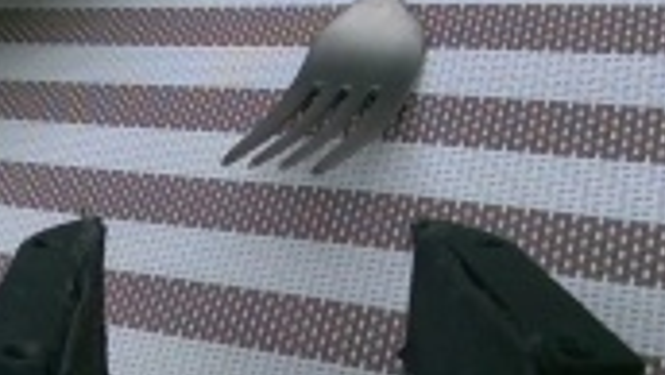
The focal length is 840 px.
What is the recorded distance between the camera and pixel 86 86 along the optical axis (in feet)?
0.625

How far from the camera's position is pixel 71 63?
196mm

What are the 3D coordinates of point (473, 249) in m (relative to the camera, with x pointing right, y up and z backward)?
(0.015, -0.007, -0.096)

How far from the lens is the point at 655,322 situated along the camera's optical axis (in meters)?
0.138

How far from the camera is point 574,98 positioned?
0.531 feet

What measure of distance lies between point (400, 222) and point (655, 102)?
4.8 cm

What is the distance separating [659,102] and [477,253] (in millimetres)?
77

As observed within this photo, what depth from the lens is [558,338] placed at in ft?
0.251

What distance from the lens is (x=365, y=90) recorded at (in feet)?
0.547

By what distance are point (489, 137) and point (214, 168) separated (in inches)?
2.09

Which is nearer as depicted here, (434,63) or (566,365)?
(566,365)

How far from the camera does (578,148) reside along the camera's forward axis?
0.513 ft

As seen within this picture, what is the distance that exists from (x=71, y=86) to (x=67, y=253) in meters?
0.112

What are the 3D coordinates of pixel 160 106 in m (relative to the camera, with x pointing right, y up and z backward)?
(-0.038, 0.018, -0.183)

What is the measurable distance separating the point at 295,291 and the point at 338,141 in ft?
0.103

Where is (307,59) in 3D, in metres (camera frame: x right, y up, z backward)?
(-0.006, 0.026, -0.176)

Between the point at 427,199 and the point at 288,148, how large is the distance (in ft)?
0.095

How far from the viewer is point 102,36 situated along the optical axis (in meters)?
0.198

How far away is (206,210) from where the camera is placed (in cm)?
16.6
